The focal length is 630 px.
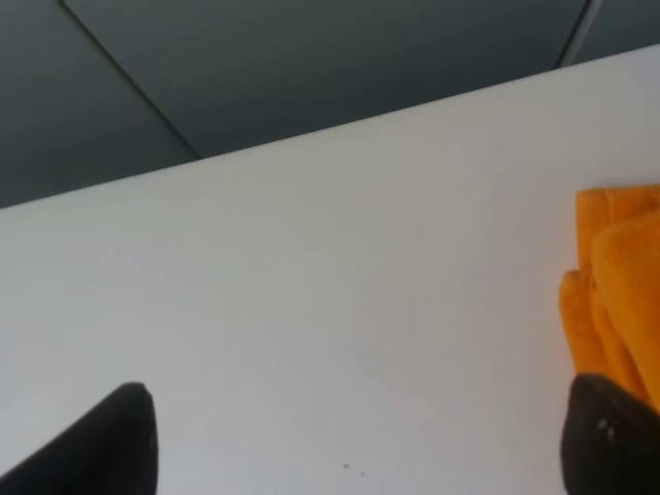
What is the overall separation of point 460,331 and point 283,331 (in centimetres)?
9.6

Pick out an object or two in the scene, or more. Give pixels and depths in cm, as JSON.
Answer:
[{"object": "towel", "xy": [617, 278], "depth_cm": 30.1}]

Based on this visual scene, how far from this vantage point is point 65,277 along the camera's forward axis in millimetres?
370

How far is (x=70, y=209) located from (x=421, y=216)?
209 mm

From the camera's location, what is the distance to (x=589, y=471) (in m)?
0.10

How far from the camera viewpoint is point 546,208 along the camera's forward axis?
343 millimetres

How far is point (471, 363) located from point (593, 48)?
326mm

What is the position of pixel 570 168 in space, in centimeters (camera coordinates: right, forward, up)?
(13.2, 34.6, 4.2)

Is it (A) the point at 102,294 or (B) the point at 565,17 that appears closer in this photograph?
(A) the point at 102,294

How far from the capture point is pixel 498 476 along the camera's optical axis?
0.32 metres

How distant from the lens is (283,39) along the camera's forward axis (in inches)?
18.79

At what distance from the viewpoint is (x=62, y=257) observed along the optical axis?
0.37 metres

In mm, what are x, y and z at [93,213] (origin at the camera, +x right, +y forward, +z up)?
(-141, 377, 18)

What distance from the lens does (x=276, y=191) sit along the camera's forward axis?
365 mm

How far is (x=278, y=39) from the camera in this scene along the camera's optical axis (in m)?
0.48

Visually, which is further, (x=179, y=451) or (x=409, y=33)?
(x=409, y=33)

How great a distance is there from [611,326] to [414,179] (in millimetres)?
127
